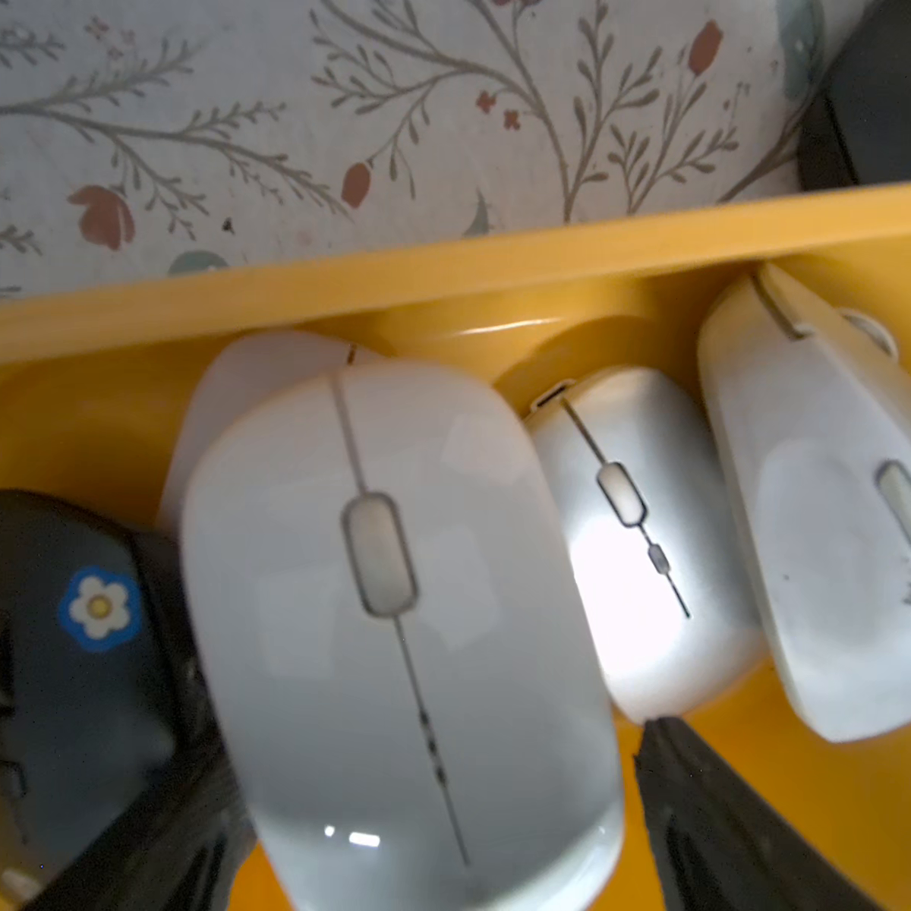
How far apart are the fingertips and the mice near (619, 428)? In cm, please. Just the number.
7.4
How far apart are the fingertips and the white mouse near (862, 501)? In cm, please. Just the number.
8.5
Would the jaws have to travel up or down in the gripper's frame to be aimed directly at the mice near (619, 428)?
up
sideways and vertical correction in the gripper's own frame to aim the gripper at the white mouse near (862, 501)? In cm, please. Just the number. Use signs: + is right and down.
[7.2, -4.2]
